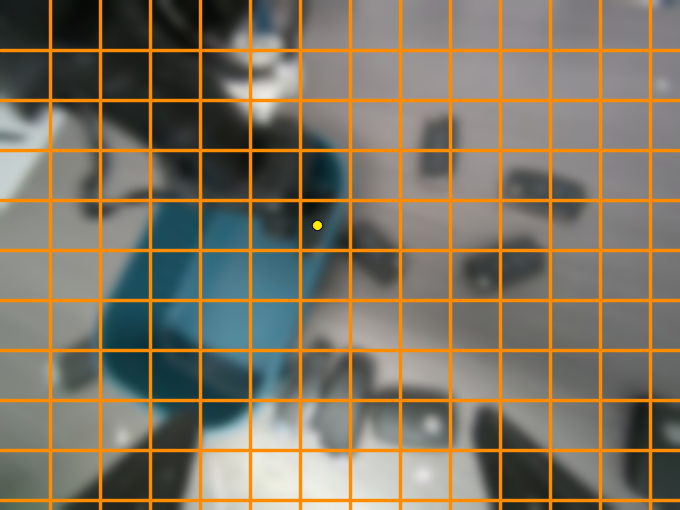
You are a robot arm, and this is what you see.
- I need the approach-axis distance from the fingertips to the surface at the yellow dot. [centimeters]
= 20.3
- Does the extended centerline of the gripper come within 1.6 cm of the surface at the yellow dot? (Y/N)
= N
